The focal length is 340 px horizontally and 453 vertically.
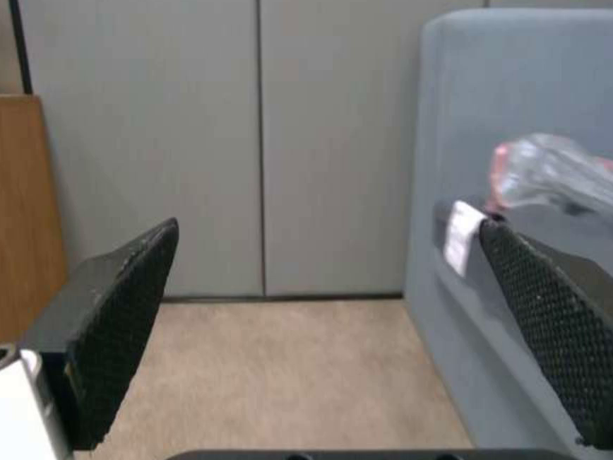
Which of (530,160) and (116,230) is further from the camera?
(116,230)

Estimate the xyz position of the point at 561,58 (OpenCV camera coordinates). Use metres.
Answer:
(0.570, -0.289, 0.766)

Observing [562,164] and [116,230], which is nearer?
[562,164]

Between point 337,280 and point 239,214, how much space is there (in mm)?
337

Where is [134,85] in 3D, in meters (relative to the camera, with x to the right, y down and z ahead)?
(-0.450, -0.282, 0.871)

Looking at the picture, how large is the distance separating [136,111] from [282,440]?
71.2 centimetres

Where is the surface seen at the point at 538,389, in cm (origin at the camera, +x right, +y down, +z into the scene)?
(29.7, 15.3, 44.2)

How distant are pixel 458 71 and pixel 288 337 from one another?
24.46 inches

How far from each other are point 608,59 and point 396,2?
48.4 cm

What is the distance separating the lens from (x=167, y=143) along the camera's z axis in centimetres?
91.6

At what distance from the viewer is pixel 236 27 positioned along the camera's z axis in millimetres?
860

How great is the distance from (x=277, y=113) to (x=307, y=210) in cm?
22.5

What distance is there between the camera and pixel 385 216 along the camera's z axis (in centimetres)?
102.7

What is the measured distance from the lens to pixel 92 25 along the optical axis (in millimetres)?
825

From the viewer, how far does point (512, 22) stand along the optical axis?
75.4 centimetres

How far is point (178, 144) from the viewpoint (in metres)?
0.92

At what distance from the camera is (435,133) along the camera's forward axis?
2.591 feet

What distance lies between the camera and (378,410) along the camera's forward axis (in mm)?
688

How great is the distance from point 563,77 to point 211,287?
0.99 m

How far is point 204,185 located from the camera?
95.6cm
